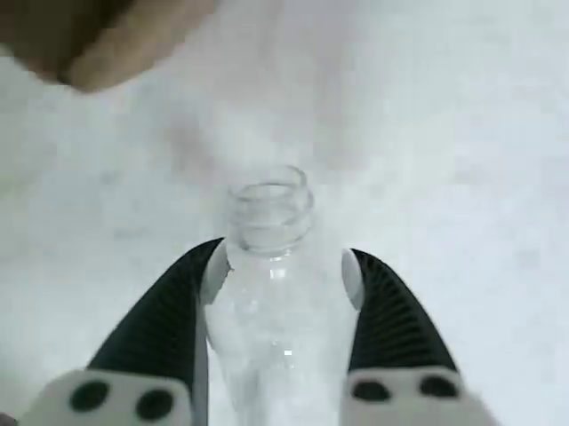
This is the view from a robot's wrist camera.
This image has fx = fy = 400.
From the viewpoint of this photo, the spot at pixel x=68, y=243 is 15.7 centimeters away.
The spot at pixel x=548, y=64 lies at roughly 12.9 centimeters from the camera.
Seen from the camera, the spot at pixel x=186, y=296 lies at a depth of 10.5 centimeters.
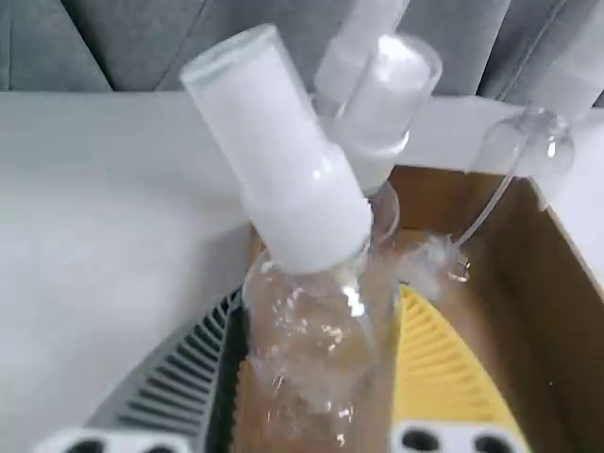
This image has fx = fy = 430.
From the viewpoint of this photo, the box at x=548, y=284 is 22.5 centimeters away.
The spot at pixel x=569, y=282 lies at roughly 20.9 centimeters from the camera.
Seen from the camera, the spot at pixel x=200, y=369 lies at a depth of 9.3 centimeters.
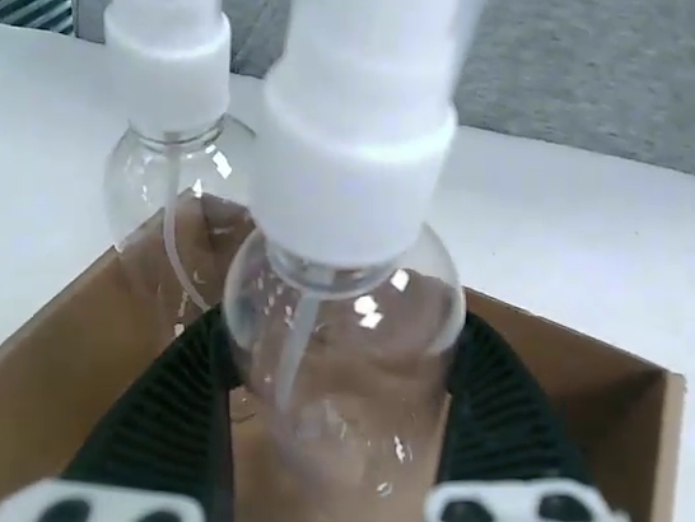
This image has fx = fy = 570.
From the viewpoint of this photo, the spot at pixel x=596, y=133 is 27.9 centimeters away.
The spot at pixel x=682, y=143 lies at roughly 26.7 centimeters from the camera.
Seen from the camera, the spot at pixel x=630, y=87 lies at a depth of 25.9 centimeters.
